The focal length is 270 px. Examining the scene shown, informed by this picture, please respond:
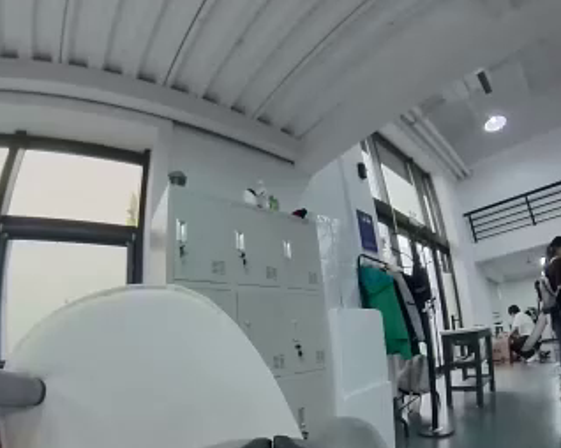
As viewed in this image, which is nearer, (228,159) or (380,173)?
(228,159)

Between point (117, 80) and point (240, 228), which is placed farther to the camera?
point (117, 80)

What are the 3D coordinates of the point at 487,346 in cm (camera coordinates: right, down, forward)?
(237.1, 120.7, 234.8)

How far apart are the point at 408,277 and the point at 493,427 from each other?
4.882 ft

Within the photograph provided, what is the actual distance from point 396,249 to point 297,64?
2.88 meters

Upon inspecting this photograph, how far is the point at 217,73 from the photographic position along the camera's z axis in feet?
6.26

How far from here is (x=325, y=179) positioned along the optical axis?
280.3cm

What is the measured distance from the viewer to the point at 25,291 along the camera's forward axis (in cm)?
116.2

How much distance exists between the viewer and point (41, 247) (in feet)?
4.35

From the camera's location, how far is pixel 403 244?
403.6 cm

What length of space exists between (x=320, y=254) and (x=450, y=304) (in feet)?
14.66

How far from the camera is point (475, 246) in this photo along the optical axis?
5.51m

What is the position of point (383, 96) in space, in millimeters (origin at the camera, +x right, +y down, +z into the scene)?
(737, -964, 1931)

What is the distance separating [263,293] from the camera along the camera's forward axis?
4.167 ft

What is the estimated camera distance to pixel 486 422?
144.3cm

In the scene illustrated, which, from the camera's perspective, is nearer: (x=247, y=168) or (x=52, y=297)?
(x=52, y=297)

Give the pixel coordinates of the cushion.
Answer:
(145, 383)

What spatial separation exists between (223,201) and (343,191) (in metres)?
1.85
